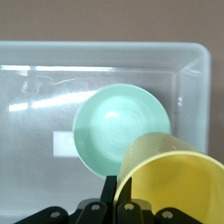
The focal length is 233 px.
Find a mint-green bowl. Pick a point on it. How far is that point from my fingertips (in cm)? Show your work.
Where the fingertips would meet: at (117, 198), depth ~ 16.4 cm
Mint-green bowl: at (116, 127), depth ~ 32.2 cm
Forward = object depth - fingertip depth = 32.2 - 16.4 = 15.8 cm
Right of the fingertips ~ -1.2 cm
Down from the fingertips ~ -4.0 cm
Straight-line distance = sqrt(forward**2 + right**2 + down**2) = sqrt(15.8**2 + (-1.2)**2 + (-4.0)**2) = 16.3 cm
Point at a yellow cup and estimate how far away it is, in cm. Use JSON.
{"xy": [182, 180], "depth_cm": 19.7}
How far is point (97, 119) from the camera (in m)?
0.33
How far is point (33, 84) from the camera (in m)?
0.32
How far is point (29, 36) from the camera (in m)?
0.32
